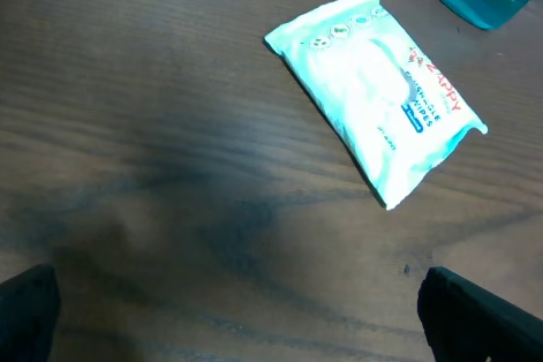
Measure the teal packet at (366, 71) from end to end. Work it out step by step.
Real size ≈ 12.2 cm
Edges: (320, 6), (435, 166)
Apparent size = √((435 − 320)² + (166 − 6)²) = 197 px
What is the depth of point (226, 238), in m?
0.190
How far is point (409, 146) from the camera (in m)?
0.203
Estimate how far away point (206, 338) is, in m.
0.171
